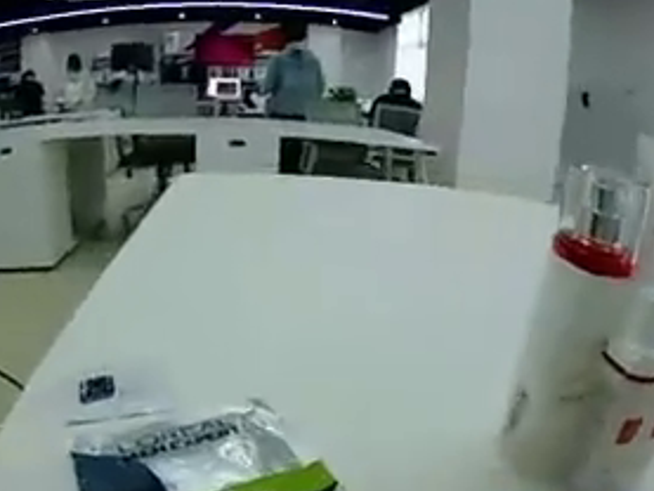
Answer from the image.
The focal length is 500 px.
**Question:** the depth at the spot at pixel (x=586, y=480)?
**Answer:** 0.219m

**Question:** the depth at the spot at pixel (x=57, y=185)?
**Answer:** 2.281m

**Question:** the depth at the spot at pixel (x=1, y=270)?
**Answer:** 2.233m

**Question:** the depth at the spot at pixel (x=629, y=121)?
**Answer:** 2.644m

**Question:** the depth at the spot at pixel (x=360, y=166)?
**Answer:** 3.131m

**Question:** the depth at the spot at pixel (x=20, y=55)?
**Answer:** 4.572m

